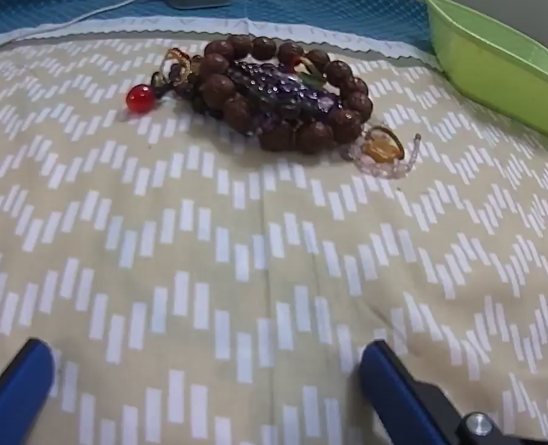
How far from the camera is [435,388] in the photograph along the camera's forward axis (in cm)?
8.3

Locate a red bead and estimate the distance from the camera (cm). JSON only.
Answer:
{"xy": [138, 100], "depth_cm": 17.6}

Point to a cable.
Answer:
[127,3]

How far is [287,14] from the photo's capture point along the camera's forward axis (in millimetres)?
320

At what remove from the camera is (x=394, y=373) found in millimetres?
91

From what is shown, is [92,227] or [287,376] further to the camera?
[92,227]

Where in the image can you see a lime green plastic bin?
(503, 64)

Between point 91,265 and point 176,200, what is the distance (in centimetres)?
4.3

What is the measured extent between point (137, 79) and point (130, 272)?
0.140m

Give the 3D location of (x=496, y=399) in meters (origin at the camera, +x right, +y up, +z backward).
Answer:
(0.085, -0.060, -0.107)

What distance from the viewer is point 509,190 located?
18.7 cm

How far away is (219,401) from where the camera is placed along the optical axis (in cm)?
9.8

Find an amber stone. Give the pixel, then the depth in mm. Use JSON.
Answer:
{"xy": [383, 148], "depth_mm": 180}

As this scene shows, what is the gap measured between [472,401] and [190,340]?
10.1 centimetres

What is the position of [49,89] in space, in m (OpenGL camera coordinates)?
(-0.135, 0.087, -0.192)

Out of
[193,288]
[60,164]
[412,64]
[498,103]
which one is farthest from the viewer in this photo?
[412,64]

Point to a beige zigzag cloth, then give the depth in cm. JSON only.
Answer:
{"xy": [138, 240], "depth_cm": 12.9}

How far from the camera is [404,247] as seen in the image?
14.5cm

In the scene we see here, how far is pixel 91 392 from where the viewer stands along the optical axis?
3.62 inches

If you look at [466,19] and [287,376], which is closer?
[287,376]

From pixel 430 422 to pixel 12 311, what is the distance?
131 millimetres

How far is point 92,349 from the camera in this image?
0.101 meters
